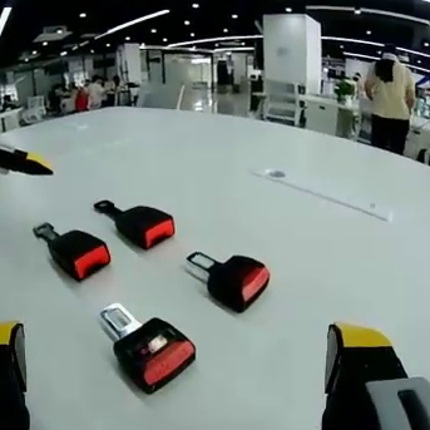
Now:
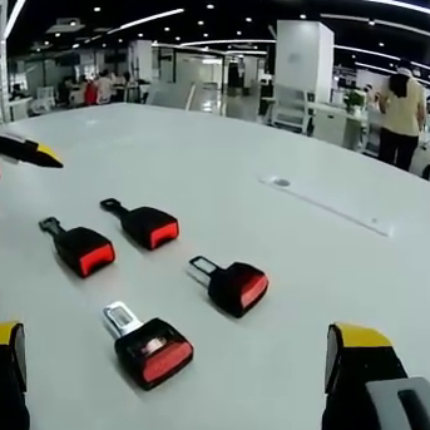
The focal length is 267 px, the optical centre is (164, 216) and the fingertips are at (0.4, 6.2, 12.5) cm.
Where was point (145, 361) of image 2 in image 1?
[146, 363]
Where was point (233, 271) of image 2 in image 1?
[232, 264]
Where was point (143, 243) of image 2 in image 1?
[138, 243]
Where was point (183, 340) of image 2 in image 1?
[184, 339]
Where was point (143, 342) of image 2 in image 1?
[143, 343]
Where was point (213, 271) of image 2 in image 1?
[211, 266]
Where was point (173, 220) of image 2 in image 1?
[168, 217]
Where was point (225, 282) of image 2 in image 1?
[224, 277]
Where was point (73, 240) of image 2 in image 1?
[67, 243]
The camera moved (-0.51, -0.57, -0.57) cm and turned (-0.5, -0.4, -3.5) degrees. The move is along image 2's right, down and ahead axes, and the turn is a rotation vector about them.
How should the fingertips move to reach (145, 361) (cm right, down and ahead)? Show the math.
In image 1: (146, 363)
Lens distortion: too large to triangulate
Depth: about 17.7 cm
Right of the camera: about -1.4 cm
Down from the camera: about 10.8 cm
From the fingertips = (right, down, depth) - fingertips = (-1.4, 10.8, 17.7) - (0.4, 6.2, 12.5) = (-1.8, 4.6, 5.2) cm
Would closing now pinch that exact spot? no
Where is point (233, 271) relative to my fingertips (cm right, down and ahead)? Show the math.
In image 1: (232, 264)
Lens distortion: small
Corrected for the turn = (232, 264) rotated by (0.5, 0.4, 3.5) degrees = (231, 266)
Parallax in y = 266 - 271 = -5 px, too small to triangulate
Depth: about 26.6 cm
Right of the camera: about 7.2 cm
Down from the camera: about 5.7 cm
From the fingertips = (right, down, depth) - fingertips = (7.2, 5.7, 26.6) - (0.4, 6.2, 12.5) = (6.8, -0.5, 14.1) cm
Would closing now pinch that exact spot? no
